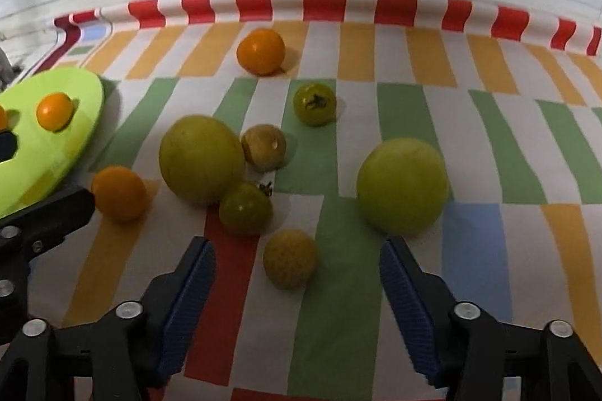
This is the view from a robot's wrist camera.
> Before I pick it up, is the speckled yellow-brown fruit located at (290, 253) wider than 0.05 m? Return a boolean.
False
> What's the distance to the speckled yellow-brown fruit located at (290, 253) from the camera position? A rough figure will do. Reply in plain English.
Measured from the camera, the speckled yellow-brown fruit located at (290, 253) is 0.15 m away.
